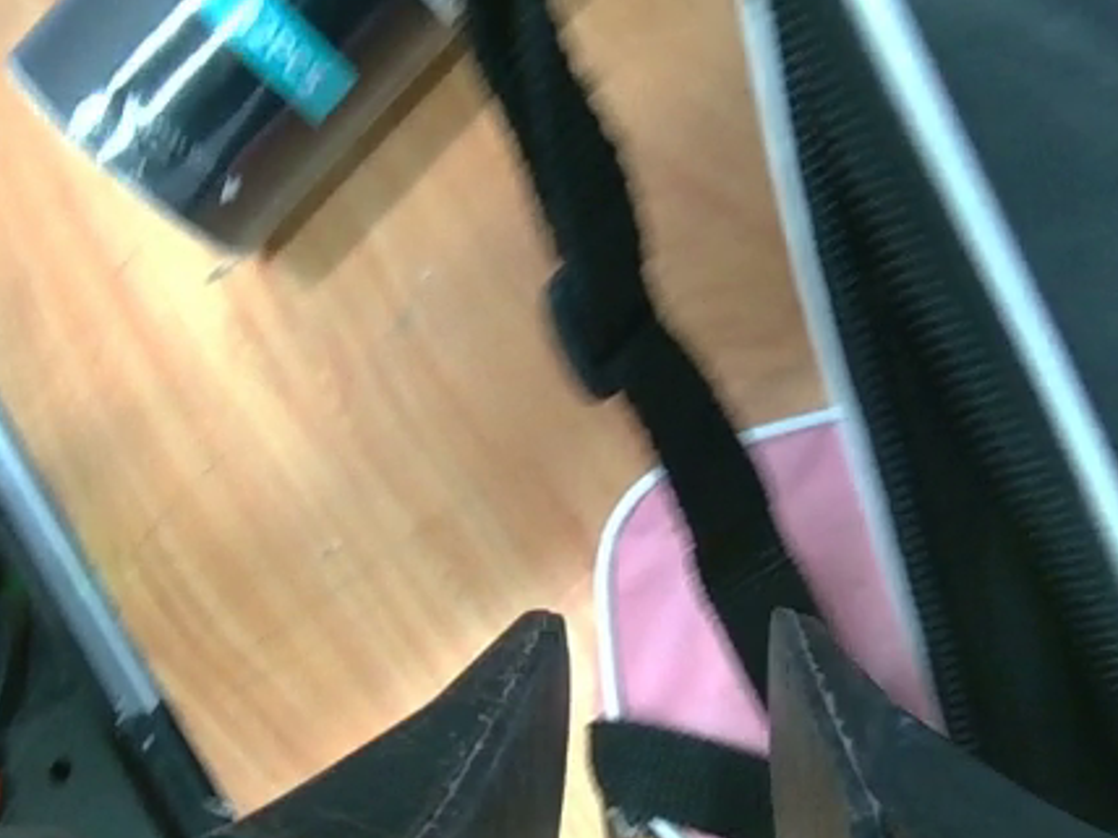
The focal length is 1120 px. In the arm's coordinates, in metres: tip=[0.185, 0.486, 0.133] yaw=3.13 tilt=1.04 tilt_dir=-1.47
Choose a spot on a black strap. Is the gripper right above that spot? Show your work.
Black strap: pixel (677, 779)
Spot straight below the gripper: (723, 653)
Gap right in the picture ~ -0.009 m
Gap up in the picture ~ -0.026 m
Picture right, in the arm's axes = (cos(yaw), sin(yaw)) = (cos(3.13), sin(3.13)) = (-1.000, 0.012)
Picture up, in the arm's axes = (-sin(yaw), cos(yaw)) = (-0.012, -1.000)
Move = gap right * picture right + gap up * picture up = -0.009 * (-1.000, 0.012) + (-0.026) * (-0.012, -1.000) = (0.009, 0.026) m
Goal = tip + move = (0.185, 0.486) + (0.009, 0.026) = (0.194, 0.512) m
Length of the move = sqrt(0.009**2 + 0.026**2) = 0.028 m
Lined up (within 0.02 m)? 0.028 >= 0.02, so no
